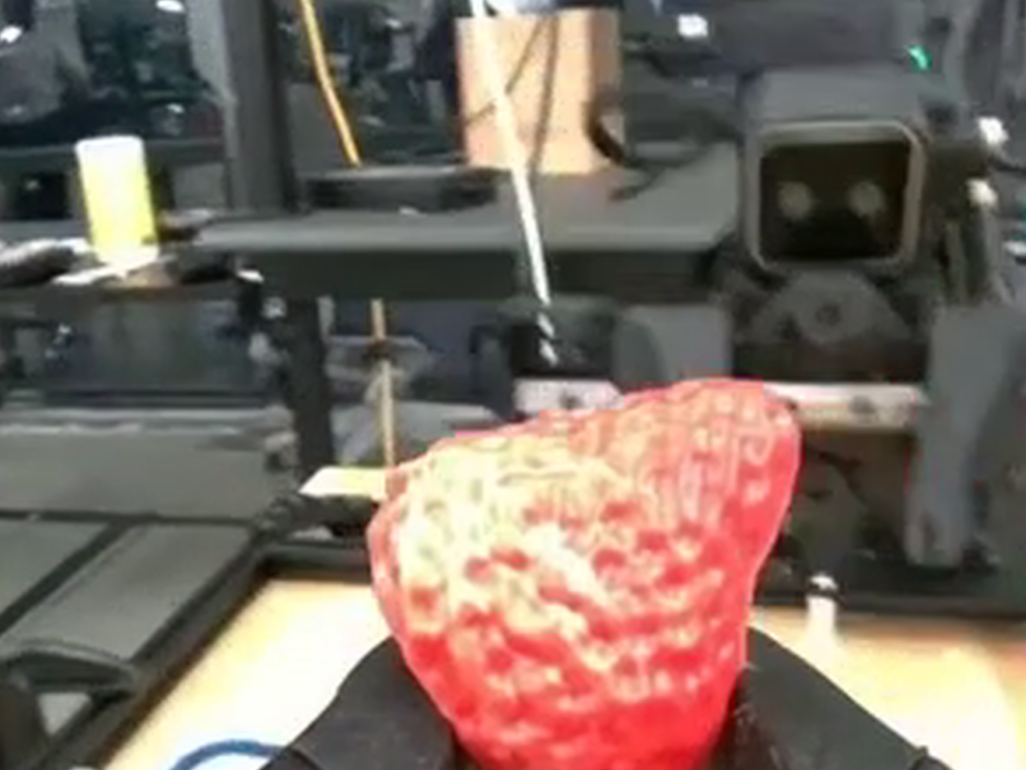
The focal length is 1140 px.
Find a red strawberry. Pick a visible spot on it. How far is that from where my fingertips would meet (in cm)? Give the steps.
Where the fingertips would meet: pixel (570, 660), depth: about 11.0 cm
Red strawberry: pixel (576, 526), depth: about 7.5 cm
Forward = object depth - fingertip depth = 7.5 - 11.0 = -3.5 cm
Right of the fingertips: about -0.3 cm
Down from the fingertips: about -1.5 cm
Straight-line distance = sqrt(forward^2 + right^2 + down^2) = sqrt((-3.5)^2 + (-0.3)^2 + (-1.5)^2) = 3.8 cm
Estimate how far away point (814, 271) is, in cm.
31.2
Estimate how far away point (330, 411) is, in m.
2.31
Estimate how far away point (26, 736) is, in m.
0.52
